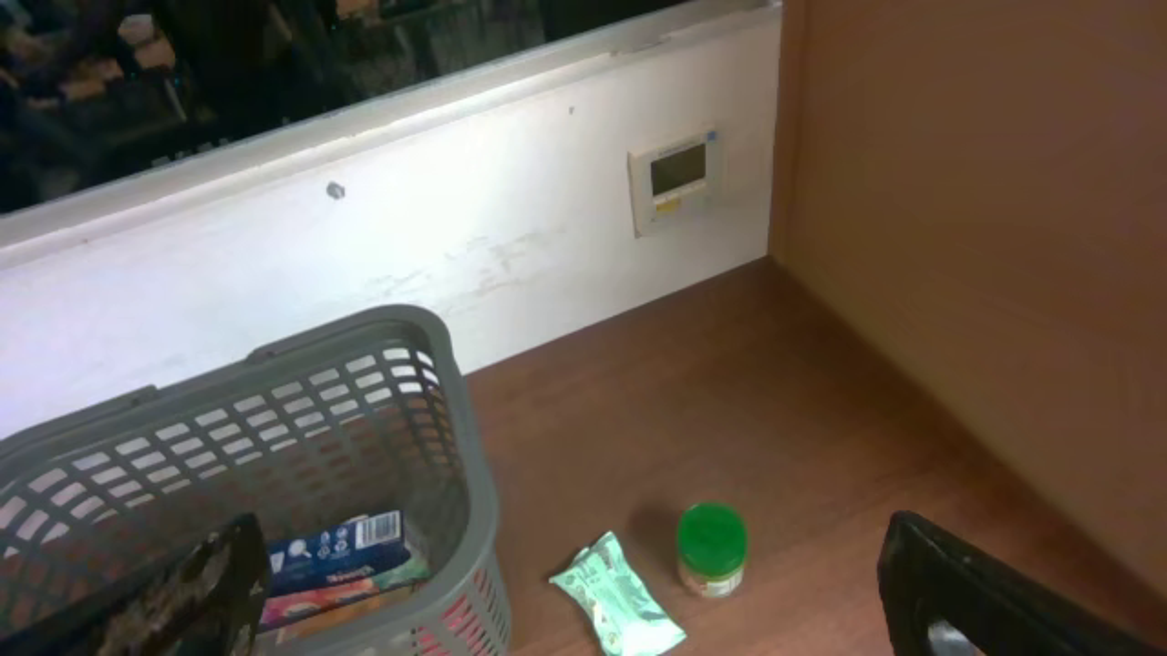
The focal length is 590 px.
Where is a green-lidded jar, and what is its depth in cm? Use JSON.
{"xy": [712, 531], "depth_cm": 55.8}
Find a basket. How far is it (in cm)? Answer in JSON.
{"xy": [318, 436], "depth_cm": 61.5}
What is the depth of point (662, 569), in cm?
62.3
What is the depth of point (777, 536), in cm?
63.1
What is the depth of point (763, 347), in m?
0.822
